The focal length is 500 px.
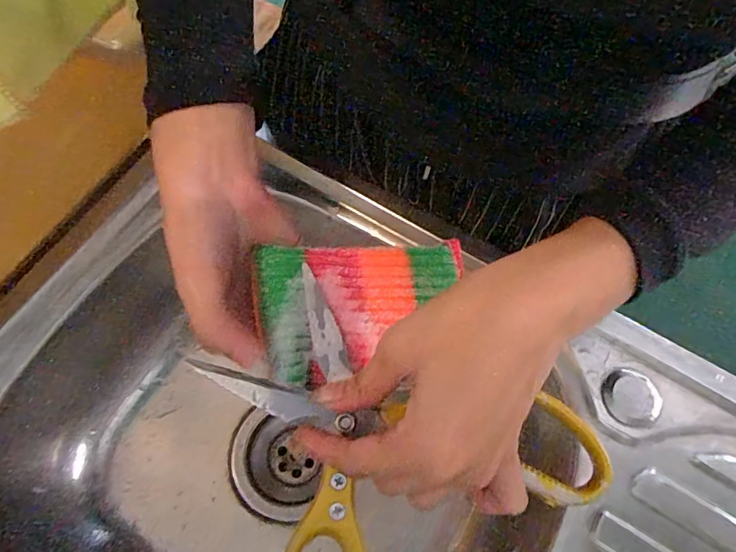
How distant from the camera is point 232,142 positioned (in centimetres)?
27.2

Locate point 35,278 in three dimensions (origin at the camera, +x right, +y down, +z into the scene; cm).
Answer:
(-24.1, 0.1, 36.4)

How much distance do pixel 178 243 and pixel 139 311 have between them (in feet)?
0.672

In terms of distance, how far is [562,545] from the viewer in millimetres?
315

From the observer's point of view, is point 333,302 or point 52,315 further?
point 52,315

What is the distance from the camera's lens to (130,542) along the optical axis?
16.00 inches

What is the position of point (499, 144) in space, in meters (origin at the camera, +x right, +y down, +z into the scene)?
(0.092, -0.092, 0.353)

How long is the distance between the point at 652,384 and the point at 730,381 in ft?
0.168

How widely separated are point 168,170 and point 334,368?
13.5cm

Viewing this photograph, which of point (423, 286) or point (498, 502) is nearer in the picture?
point (498, 502)

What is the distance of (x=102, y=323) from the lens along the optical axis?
15.80 inches

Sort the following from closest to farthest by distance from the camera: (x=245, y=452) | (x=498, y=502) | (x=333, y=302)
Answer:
1. (x=498, y=502)
2. (x=333, y=302)
3. (x=245, y=452)

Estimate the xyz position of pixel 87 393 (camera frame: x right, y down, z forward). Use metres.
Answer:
(-0.226, 0.095, 0.405)

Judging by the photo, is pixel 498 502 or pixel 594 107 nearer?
pixel 498 502

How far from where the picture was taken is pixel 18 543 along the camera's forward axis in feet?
1.187

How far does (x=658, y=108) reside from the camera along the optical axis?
11.61 inches

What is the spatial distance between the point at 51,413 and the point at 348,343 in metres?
0.274

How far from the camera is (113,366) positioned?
0.418m

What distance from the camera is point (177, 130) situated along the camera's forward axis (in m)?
0.267

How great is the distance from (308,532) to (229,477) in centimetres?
24.6

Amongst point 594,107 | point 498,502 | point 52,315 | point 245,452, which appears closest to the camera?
point 498,502

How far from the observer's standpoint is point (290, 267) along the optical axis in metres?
0.266

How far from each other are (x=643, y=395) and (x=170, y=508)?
1.241ft
